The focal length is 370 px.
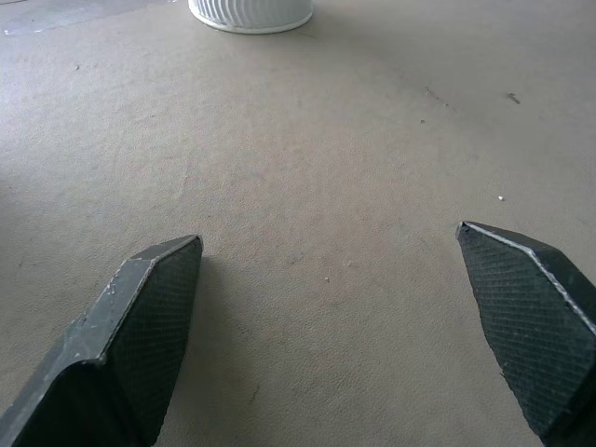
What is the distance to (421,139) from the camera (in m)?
0.139

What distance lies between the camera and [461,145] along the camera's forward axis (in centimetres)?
13.8

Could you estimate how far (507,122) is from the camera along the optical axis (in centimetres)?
15.0

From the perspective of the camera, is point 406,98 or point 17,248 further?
point 406,98

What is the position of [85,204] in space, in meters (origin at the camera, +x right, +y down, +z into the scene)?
(-0.064, -0.007, 0.109)

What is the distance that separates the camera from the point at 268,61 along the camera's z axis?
17.0cm

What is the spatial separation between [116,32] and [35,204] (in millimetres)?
115

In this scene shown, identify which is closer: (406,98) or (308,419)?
(308,419)

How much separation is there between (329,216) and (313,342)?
0.039m

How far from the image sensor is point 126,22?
0.186 meters

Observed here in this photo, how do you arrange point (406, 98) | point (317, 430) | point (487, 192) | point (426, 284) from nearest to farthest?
point (317, 430) < point (426, 284) < point (487, 192) < point (406, 98)

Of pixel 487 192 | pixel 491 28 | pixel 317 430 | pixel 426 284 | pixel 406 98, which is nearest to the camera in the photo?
pixel 317 430

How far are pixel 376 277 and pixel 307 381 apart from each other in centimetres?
3.3

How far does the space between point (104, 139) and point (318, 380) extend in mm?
108

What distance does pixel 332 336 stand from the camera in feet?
0.290

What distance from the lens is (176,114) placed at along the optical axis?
0.459 ft

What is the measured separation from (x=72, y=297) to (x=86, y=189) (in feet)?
0.125

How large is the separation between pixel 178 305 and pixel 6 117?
110 millimetres

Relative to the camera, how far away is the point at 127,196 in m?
0.112

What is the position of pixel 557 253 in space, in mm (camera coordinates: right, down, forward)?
(50, 5, 70)

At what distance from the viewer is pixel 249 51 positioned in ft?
0.574

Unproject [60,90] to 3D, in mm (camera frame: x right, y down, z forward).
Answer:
(-95, -54, 145)

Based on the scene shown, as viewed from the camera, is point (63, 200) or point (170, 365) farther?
point (63, 200)
